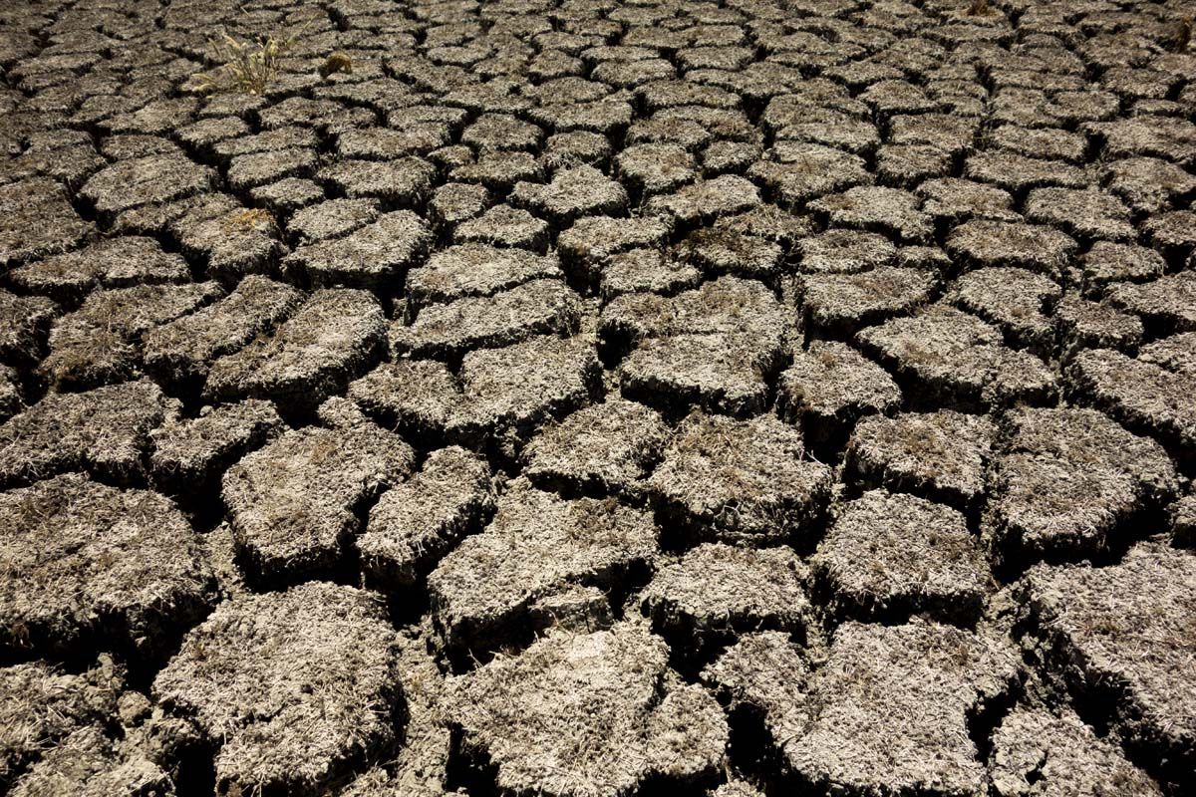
Q: Before I go further, how long is the dried mud block located at (485, 391)?
A: approximately 0.35m
Q: How far back from the lens is the clump of dry vegetation located at (244, 64)?
A: approximately 2.69m
